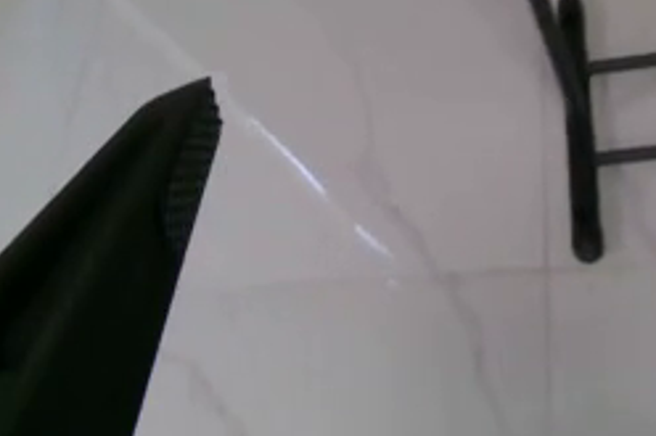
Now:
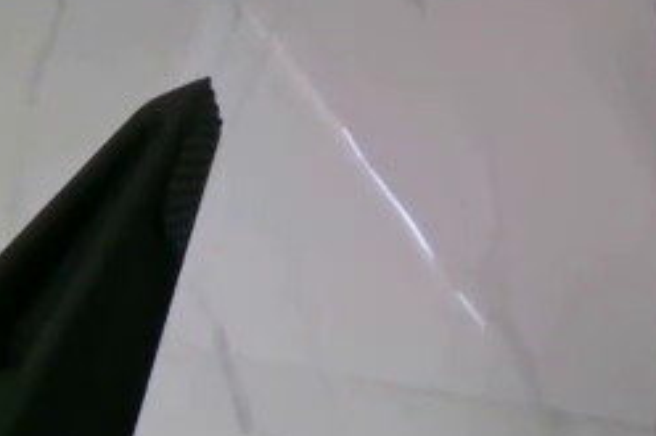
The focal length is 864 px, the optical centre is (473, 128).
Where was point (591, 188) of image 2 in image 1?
[451, 68]
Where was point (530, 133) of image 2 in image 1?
[385, 27]
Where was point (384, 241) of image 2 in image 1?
[261, 155]
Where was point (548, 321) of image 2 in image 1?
[431, 196]
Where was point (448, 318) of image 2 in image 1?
[335, 213]
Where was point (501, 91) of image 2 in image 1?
out of view
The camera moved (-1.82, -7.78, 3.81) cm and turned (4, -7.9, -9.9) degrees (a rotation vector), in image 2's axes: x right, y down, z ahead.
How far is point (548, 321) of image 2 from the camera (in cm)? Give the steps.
Same point in image 1: (431, 196)
Lens distortion: small
With the camera's turn undone = (431, 196) rotated by (-4, 7.9, 9.9) degrees = (534, 259)
Shift in y = 259 − 321 = -62 px
Pixels from centre = 259 − 128 = 131 px
Depth = (focal length × move down − pixels from centre × move ahead) / shift = (864 × (-7.78) − 131 × 3.81) / (-62) = (-6721.92 − 499.11) / (-62) = -7221.03 / (-62) = 116.5 cm
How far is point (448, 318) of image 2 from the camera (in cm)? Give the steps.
Same point in image 1: (335, 213)
Lens distortion: small
With the camera's turn undone = (335, 213) rotated by (-4, 7.9, 9.9) degrees = (436, 258)
Shift in y = 258 − 318 = -60 px
Pixels from centre = 258 − 128 = 130 px
Depth = (focal length × move down − pixels from centre × move ahead) / shift = (864 × (-7.78) − 130 × 3.81) / (-60) = (-6721.92 − 495.3) / (-60) = -7217.22 / (-60) = 120.3 cm
